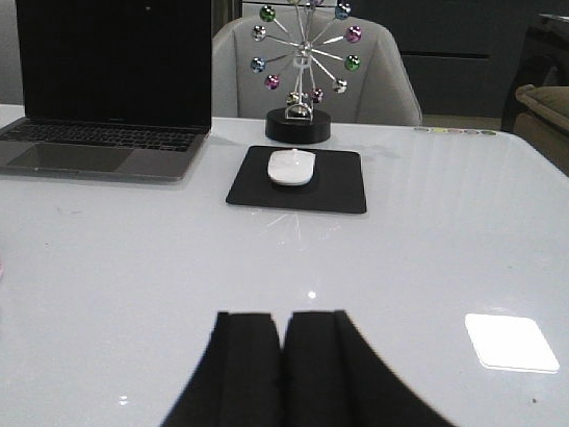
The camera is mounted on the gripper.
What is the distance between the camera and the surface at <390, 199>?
620 millimetres
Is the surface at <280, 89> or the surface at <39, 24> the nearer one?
the surface at <39, 24>
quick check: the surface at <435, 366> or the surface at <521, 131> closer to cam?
the surface at <435, 366>
